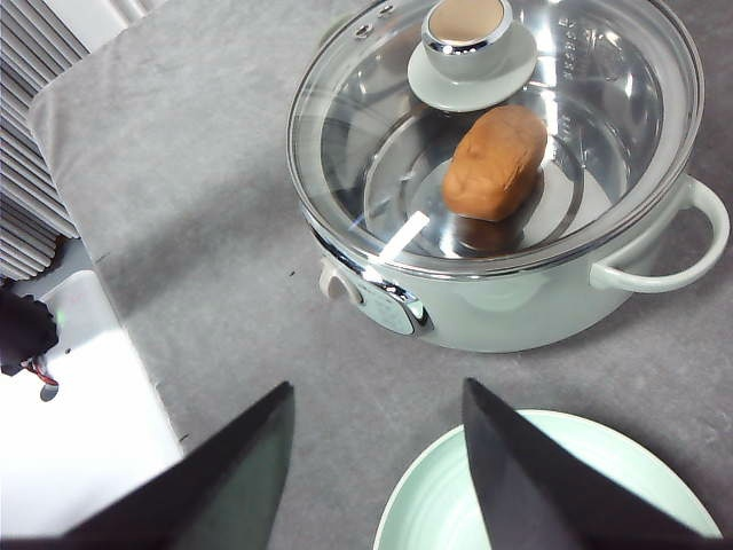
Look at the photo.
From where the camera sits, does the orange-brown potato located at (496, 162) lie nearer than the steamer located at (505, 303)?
no

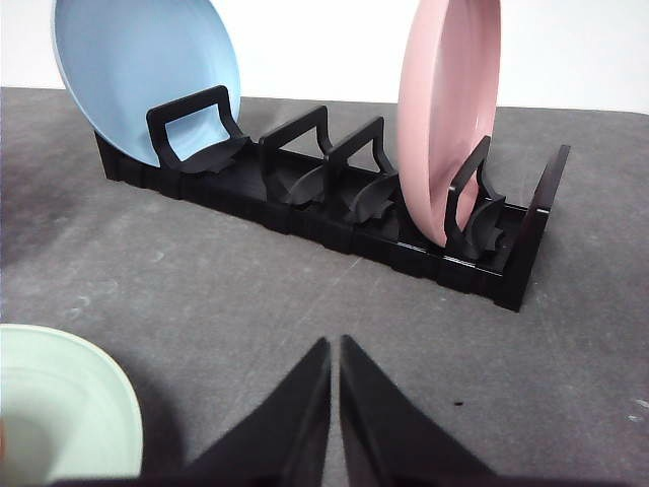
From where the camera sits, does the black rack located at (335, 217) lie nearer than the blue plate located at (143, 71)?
yes

